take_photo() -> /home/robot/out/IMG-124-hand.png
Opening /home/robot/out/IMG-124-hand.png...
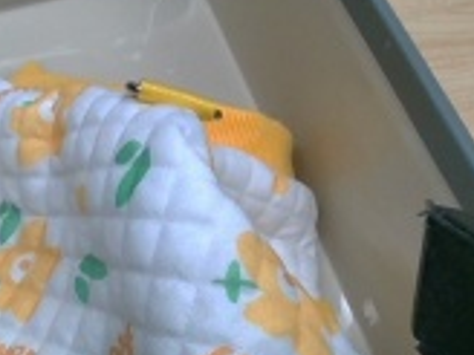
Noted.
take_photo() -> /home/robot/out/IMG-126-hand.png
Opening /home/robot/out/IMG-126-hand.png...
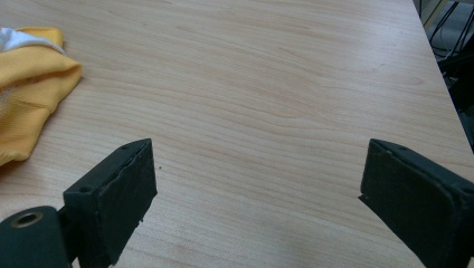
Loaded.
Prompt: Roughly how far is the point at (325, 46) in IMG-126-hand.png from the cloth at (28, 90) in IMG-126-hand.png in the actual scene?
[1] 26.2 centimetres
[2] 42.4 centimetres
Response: [1]

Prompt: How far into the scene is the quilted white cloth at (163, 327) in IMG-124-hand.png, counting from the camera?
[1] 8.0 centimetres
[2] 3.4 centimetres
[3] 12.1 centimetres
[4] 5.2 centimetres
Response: [3]

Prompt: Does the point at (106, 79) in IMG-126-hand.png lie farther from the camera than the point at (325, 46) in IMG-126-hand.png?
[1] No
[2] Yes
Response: [1]

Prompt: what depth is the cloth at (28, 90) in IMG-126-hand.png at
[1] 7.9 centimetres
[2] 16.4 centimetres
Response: [2]

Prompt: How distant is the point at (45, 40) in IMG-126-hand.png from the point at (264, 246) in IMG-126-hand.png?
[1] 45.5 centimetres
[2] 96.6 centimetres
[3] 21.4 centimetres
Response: [3]

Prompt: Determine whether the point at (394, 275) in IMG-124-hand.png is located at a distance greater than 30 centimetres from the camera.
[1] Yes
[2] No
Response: [2]

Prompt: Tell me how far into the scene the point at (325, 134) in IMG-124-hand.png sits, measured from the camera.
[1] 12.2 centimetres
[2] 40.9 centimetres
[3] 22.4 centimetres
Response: [3]

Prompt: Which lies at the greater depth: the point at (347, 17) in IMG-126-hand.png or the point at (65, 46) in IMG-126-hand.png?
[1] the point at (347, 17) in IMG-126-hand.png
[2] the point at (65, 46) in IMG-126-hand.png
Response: [1]

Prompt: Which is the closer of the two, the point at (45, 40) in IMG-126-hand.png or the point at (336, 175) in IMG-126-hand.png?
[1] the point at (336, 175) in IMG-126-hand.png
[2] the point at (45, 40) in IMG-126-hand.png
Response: [1]

